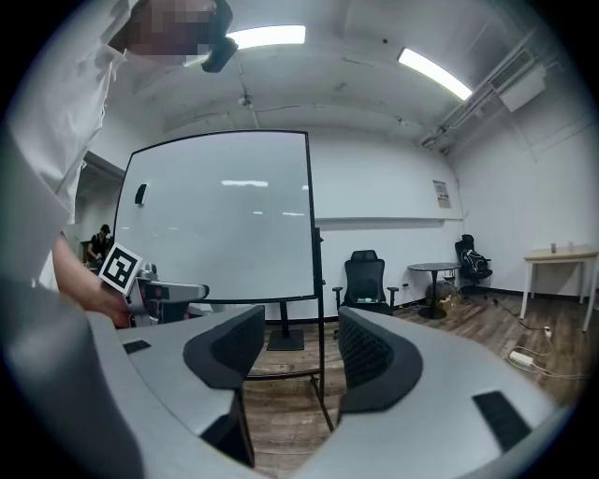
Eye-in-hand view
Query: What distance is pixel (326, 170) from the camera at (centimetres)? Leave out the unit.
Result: 204.0
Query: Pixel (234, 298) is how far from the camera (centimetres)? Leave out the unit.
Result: 59.3
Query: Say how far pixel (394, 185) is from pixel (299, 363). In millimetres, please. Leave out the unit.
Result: 2798
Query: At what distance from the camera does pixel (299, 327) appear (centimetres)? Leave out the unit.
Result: 183.5
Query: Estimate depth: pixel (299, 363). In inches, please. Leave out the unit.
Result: 44.0
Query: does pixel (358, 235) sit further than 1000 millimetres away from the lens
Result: Yes.
